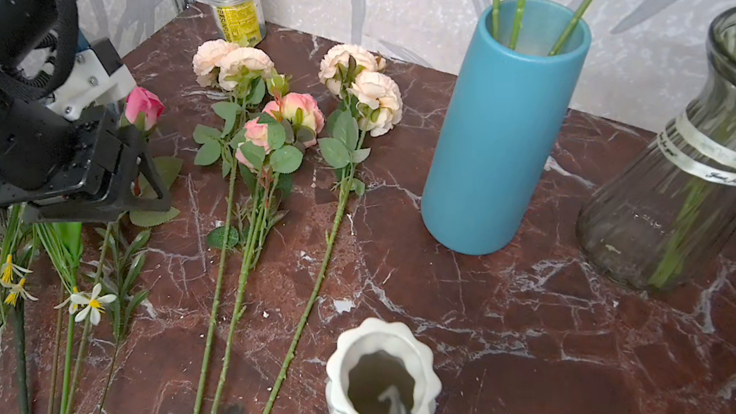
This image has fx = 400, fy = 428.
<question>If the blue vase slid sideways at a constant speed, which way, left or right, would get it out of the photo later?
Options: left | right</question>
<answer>left</answer>
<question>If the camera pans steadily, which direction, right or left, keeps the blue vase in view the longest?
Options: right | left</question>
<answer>right</answer>
